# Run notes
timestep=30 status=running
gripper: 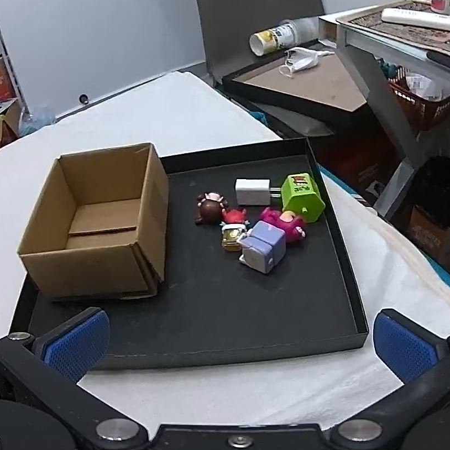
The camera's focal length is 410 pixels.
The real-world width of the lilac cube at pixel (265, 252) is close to 2.2 inches.
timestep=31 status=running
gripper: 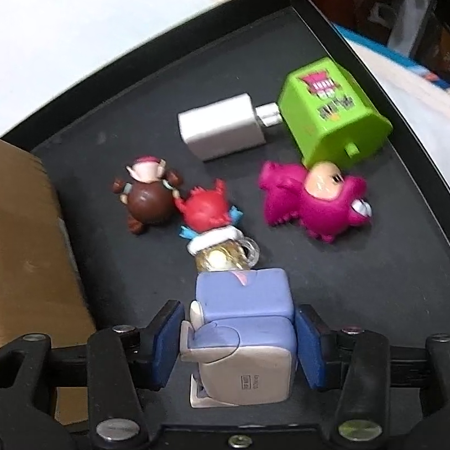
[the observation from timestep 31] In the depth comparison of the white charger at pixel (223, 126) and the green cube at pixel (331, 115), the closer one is the green cube.
